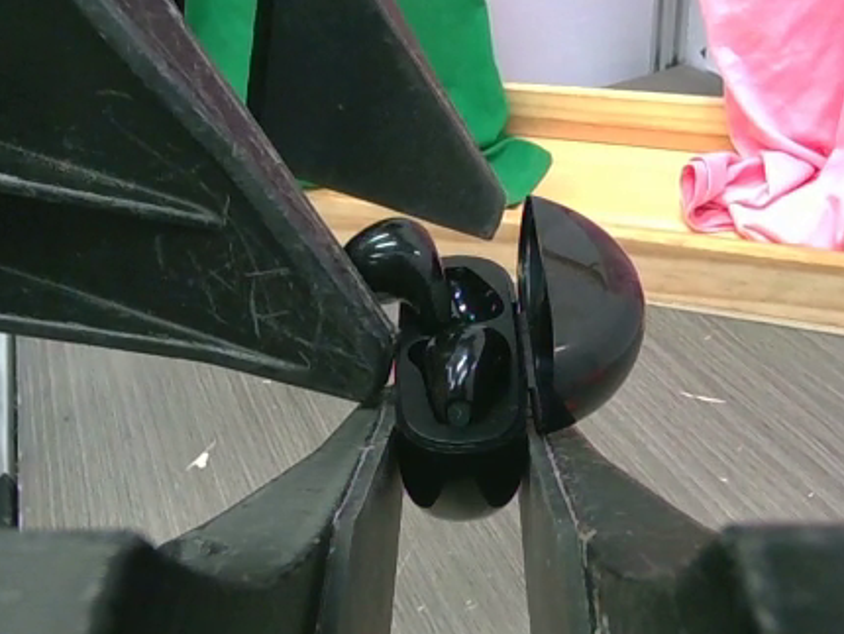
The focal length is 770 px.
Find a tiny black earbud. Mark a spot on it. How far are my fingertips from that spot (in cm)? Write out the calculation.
Where the fingertips would meet: pixel (461, 407), depth ≈ 14.9 cm
Tiny black earbud: pixel (393, 256), depth ≈ 12.7 cm
Ahead = object depth - fingertip depth = 12.7 - 14.9 = -2.2 cm
Right of the fingertips ≈ -1.1 cm
Down from the fingertips ≈ -2.8 cm
Straight-line distance = √(ahead² + right² + down²) = √((-2.2)² + (-1.1)² + (-2.8)²) = 3.7 cm
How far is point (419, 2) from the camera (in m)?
0.624
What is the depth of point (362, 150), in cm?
20.5
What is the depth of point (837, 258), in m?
0.456
